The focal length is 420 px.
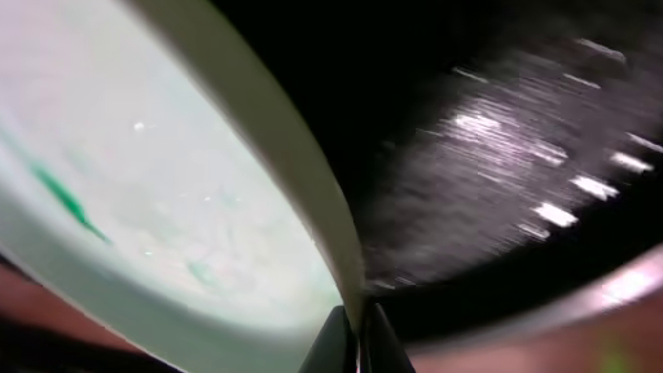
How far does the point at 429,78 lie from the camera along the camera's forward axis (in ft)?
0.304

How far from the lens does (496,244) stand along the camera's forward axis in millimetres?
122

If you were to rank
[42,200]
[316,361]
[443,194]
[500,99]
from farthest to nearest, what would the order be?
1. [42,200]
2. [443,194]
3. [500,99]
4. [316,361]

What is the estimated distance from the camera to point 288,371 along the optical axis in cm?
14.9

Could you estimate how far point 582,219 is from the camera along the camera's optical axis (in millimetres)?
106

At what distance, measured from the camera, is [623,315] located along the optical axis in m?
0.126

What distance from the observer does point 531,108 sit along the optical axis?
0.293 ft

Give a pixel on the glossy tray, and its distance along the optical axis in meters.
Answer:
(561, 109), 0.088 meters

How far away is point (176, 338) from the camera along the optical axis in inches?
6.86

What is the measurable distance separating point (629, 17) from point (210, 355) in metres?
0.170

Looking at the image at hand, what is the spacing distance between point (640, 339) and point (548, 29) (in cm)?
11.3

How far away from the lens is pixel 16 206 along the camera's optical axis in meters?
0.174

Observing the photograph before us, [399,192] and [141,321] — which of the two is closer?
[399,192]

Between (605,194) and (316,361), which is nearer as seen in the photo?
(316,361)

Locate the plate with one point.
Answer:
(134, 175)

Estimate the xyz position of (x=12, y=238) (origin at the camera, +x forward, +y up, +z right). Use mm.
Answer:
(177, -22, -131)

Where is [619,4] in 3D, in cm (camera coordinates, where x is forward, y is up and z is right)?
(7.1, 3.2, 5.1)

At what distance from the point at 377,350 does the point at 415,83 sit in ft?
0.189

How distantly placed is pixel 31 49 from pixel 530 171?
0.449 ft
